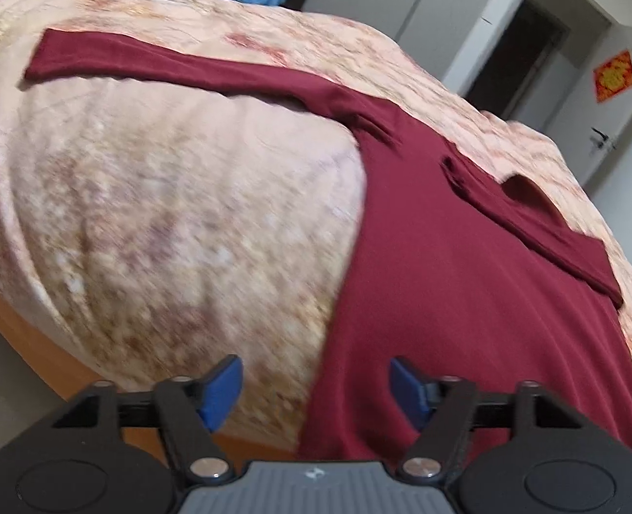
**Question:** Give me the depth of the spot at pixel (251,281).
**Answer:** The depth is 19.9cm.

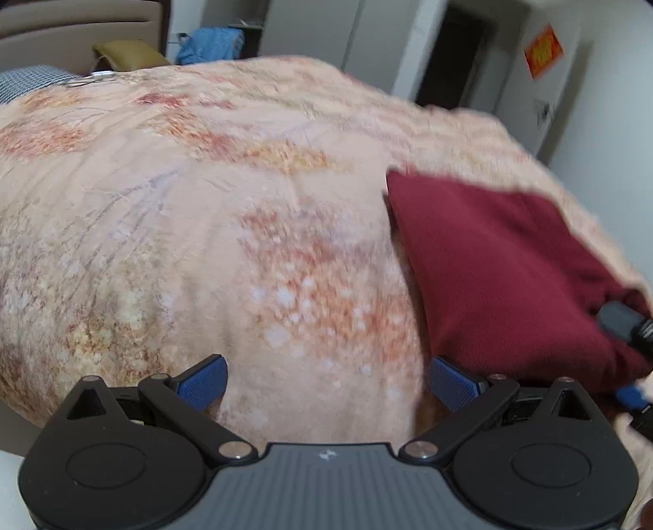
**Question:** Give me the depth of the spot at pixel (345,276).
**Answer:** The depth is 19.9cm.

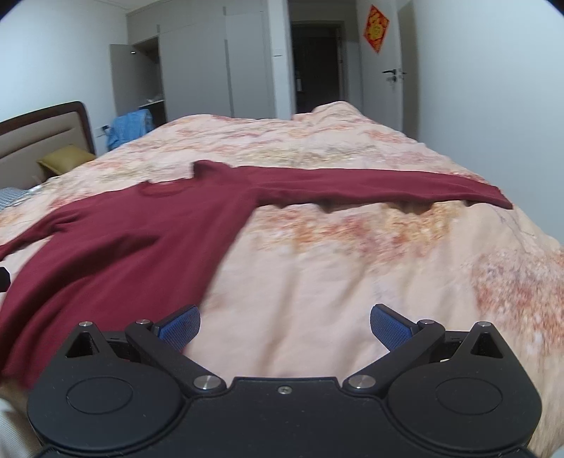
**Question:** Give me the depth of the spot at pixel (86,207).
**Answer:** The depth is 42.4cm.

